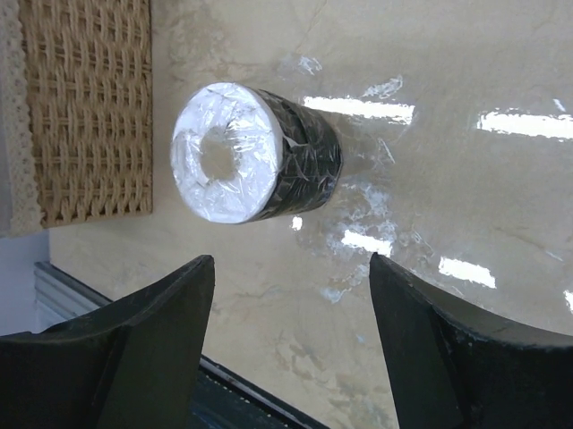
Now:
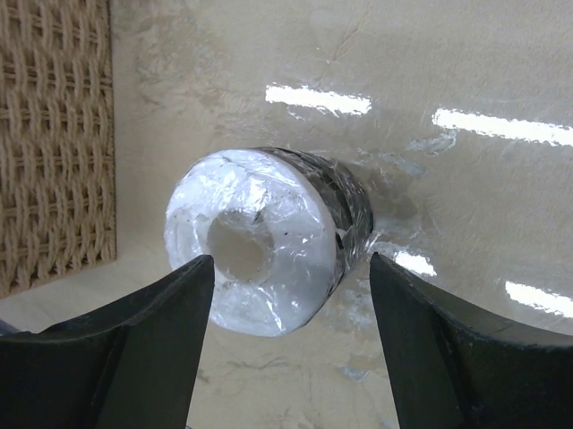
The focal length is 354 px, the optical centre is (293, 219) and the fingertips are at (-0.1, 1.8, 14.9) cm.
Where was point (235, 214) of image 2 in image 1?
[214, 128]
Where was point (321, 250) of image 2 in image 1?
[269, 148]
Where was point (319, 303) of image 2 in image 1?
[270, 192]
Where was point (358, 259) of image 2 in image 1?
[329, 190]
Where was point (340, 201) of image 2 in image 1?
[295, 122]
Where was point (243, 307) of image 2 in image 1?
[221, 200]
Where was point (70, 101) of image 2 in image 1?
[119, 80]
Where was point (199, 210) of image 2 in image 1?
[192, 129]
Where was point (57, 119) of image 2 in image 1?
[109, 93]
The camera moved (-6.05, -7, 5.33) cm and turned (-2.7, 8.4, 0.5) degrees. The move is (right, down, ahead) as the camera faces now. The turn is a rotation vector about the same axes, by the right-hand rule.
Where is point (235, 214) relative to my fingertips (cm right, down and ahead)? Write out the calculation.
Same point in image 1: (214, 128)
Lens distortion: small
Corrected for the turn = (214, 128) rotated by (2.7, -8.4, -0.5) degrees = (155, 106)
Disparity in y = 106 − 214 = -108 px
Pixels from centre = 106 − 219 = -113 px
Depth = (focal length × move down − pixels from centre × move ahead) / disparity = (354 × (-7) − (-113) × 5.33) / (-108) = (-2478 − (-602.29)) / (-108) = -1875.71 / (-108) = 17.4 cm
Right of the camera = (x − centre x) × depth / focal length = (235 − 293) × 17.4 / 354 = -2.9 cm
Down from the camera = (y − centre y) × depth / focal length = (214 − 219) × 17.4 / 354 = -0.2 cm
From the fingertips = (right, down, depth) − fingertips = (-2.9, -0.2, 17.4) − (-0.1, 1.8, 14.9) = (-2.8, -2.0, 2.5) cm
Between the fingers? no
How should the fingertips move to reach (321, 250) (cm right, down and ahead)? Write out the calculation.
Same point in image 1: (269, 148)
Lens distortion: small
Corrected for the turn = (269, 148) rotated by (2.7, -8.4, -0.5) degrees = (215, 129)
Disparity in y = 129 − 250 = -121 px
Pixels from centre = 129 − 219 = -90 px
Depth = (focal length × move down − pixels from centre × move ahead) / disparity = (354 × (-7) − (-90) × 5.33) / (-121) = (-2478 − (-479.7)) / (-121) = -1998.3 / (-121) = 16.5 cm
Right of the camera = (x − centre x) × depth / focal length = (321 − 293) × 16.5 / 354 = 1.3 cm
Down from the camera = (y − centre y) × depth / focal length = (250 − 219) × 16.5 / 354 = 1.4 cm
From the fingertips = (right, down, depth) − fingertips = (1.3, 1.4, 16.5) − (-0.1, 1.8, 14.9) = (1.4, -0.4, 1.6) cm
Between the fingers? maybe
